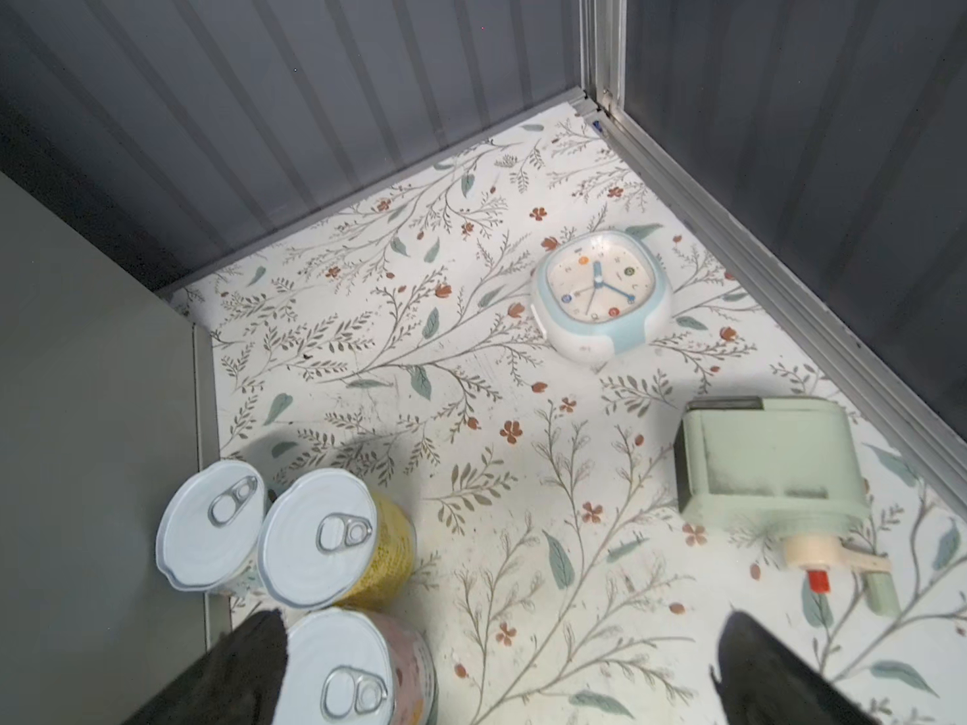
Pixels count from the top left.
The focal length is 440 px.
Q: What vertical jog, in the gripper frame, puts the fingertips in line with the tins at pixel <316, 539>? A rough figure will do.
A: It's 10 cm down.
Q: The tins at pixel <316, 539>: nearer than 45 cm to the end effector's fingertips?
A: Yep.
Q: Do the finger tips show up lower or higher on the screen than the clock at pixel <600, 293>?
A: The finger tips are lower in the photo.
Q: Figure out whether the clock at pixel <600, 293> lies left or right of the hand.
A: Pretty sure it's right.
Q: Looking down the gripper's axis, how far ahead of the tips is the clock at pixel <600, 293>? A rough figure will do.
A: 27 cm forward.
